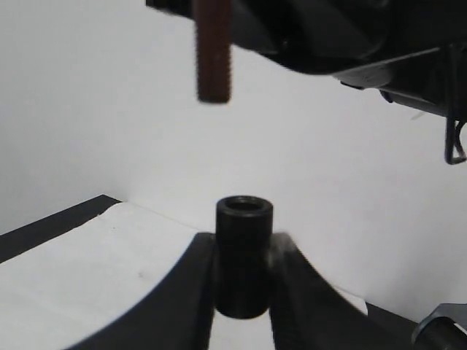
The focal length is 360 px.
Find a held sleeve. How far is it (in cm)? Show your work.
Pixel: (244, 266)
Edge pixels: (244, 195), (244, 319)
Size in pixels = 319 - 195 = 124 px
Physical size ≈ 3.5 cm
Depth = focal length · physical size / size in pixels = 360 · 3.5 / 124 = 10.2 cm
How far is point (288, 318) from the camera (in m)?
0.083
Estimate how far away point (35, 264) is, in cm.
58.6
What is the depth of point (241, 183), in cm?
70.7
